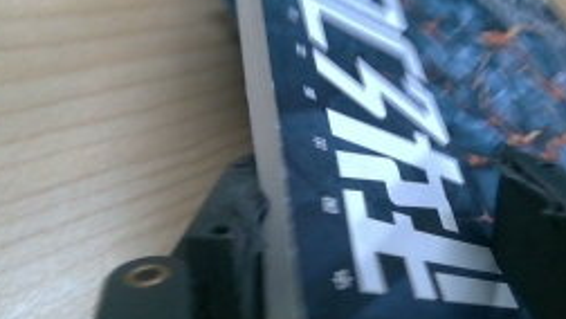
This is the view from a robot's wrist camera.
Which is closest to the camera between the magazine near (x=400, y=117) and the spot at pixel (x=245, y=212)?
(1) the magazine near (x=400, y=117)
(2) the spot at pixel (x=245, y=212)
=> 2
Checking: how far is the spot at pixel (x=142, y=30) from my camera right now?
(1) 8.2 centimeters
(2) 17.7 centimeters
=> 2
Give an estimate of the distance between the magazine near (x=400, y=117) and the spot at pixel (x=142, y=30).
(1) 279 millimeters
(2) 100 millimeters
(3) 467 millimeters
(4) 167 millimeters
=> 2
